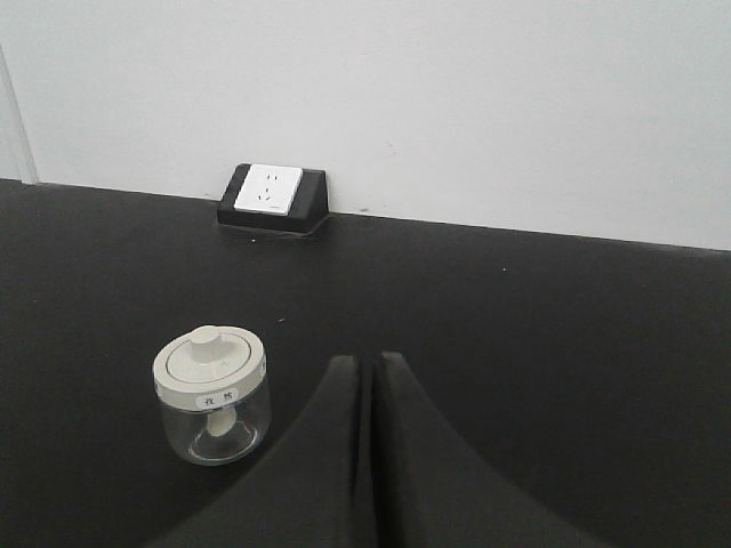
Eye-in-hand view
Give the depth of the jar relative to the camera. Measure in cm.
Answer: Its depth is about 40.5 cm.
What would you say the width of the jar is in cm?
Answer: 7.7 cm
